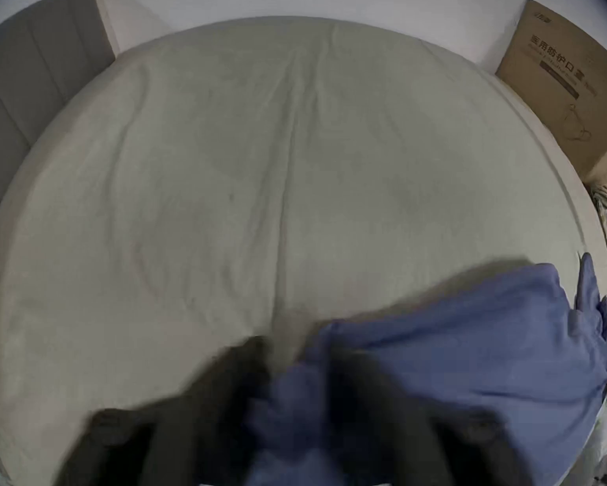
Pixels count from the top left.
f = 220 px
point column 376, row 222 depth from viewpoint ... 0.136 metres
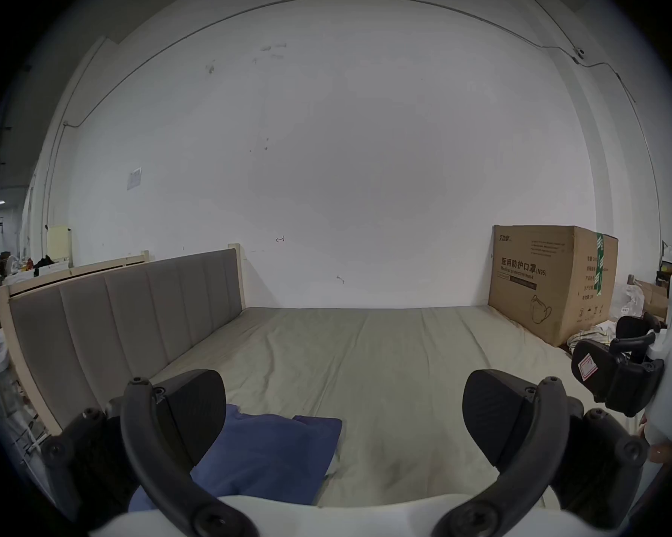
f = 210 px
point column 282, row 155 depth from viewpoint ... 1.064 metres
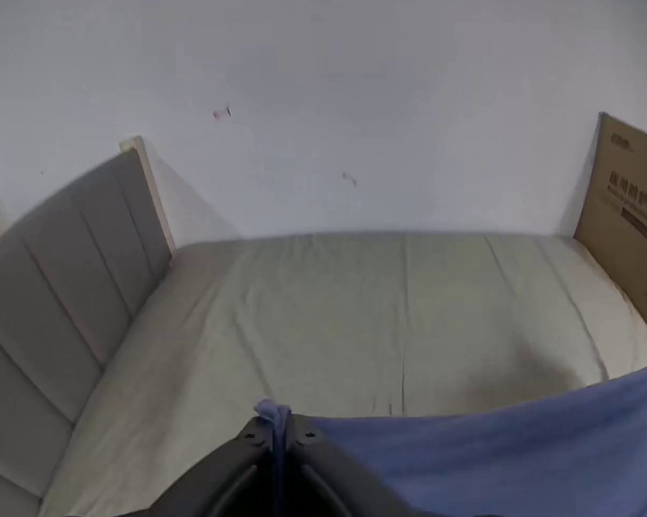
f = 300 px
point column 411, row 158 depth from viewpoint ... 0.825 metres
